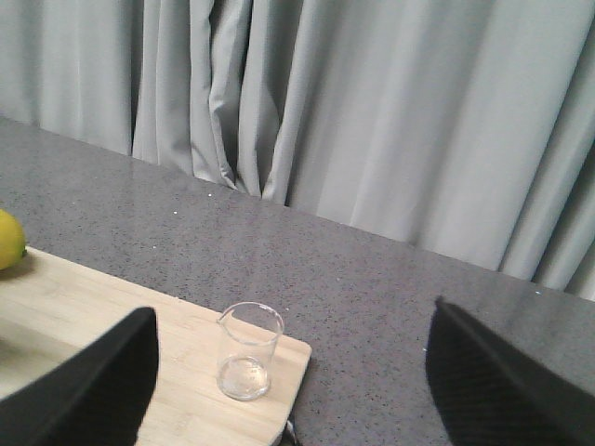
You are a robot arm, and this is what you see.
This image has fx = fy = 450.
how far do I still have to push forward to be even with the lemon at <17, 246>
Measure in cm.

29.7cm.

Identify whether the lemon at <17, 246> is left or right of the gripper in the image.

Left.

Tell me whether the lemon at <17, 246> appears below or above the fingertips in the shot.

Above.

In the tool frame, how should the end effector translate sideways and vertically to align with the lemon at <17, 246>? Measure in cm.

Left 26.2cm / down 10.9cm.

